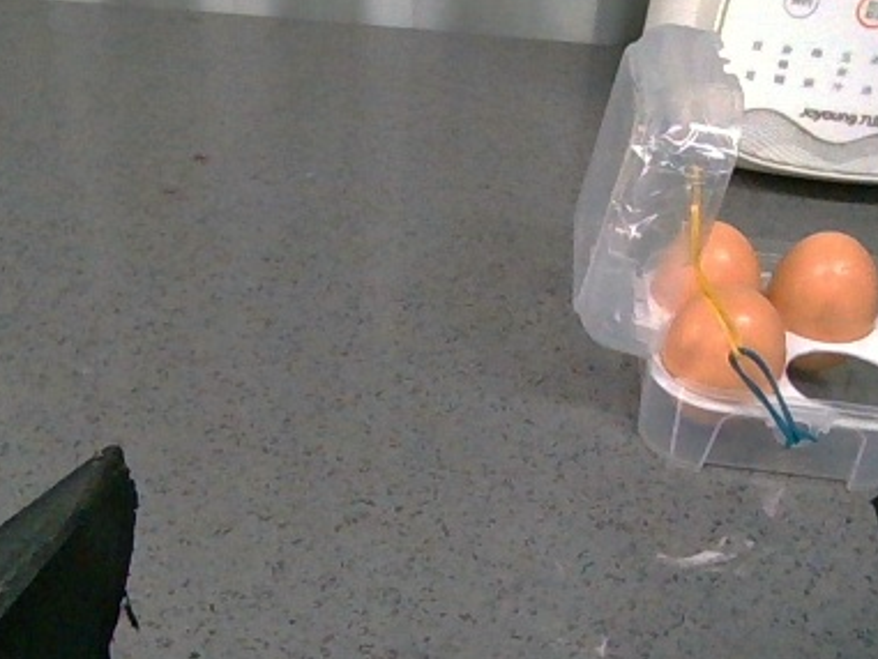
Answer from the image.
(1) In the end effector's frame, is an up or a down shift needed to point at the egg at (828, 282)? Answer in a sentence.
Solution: To aim directly at the egg at (828, 282), the end effector must shift, in its own frame, down.
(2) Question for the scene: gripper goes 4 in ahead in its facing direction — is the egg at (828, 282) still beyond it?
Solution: Yes
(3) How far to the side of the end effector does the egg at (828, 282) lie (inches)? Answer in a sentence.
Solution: The lateral shift required before the jaws line up with the egg at (828, 282) is 5.6 in right.
